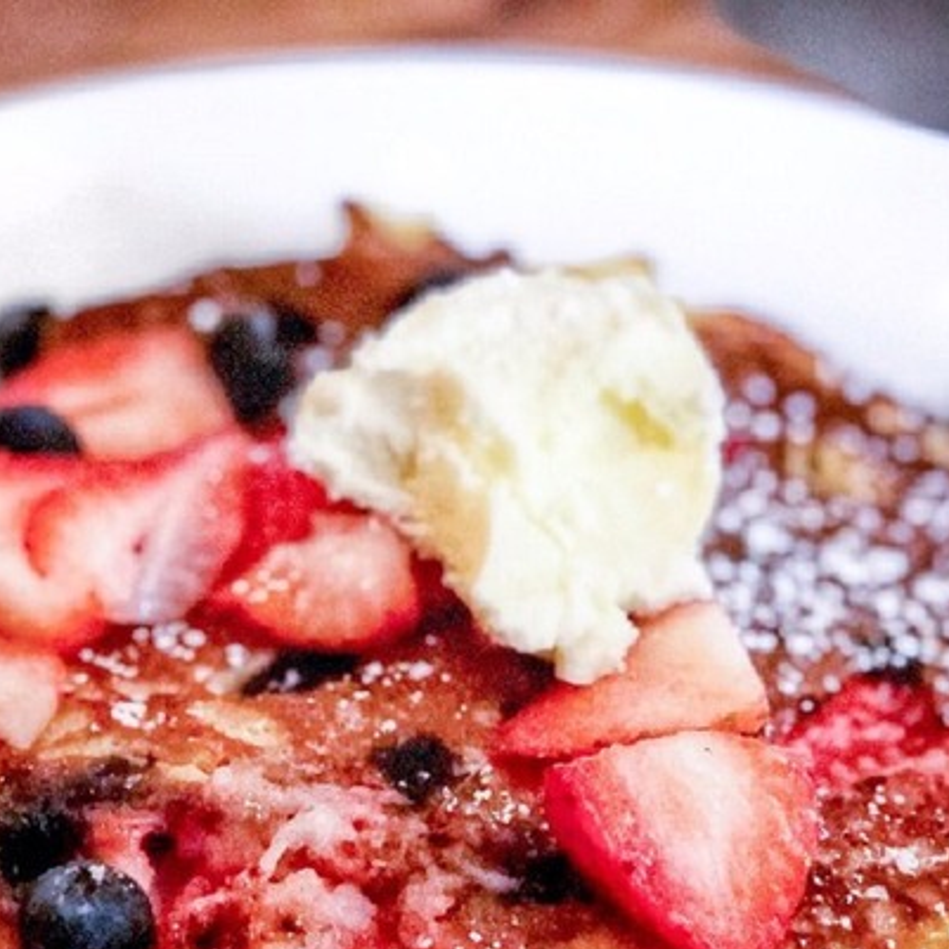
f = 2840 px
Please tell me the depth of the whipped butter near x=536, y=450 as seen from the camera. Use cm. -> About 29 centimetres.
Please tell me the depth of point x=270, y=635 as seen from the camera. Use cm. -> About 29 centimetres.
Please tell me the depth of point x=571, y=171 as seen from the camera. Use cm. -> About 37 centimetres.
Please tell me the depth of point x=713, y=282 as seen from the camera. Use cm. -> About 36 centimetres.
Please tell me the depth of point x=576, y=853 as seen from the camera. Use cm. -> About 27 centimetres.
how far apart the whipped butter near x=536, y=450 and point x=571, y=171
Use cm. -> roughly 9 centimetres
